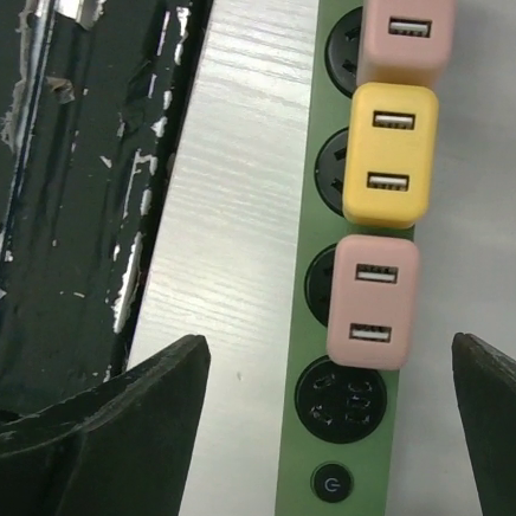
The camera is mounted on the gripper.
To slip past the yellow plug located at <395, 109> without contact, should the gripper travel along the left or right part of the frame?
=> Left.
If the camera had to face the yellow plug located at <395, 109> squarely, which way would it rotate, left or right?
=> Right.
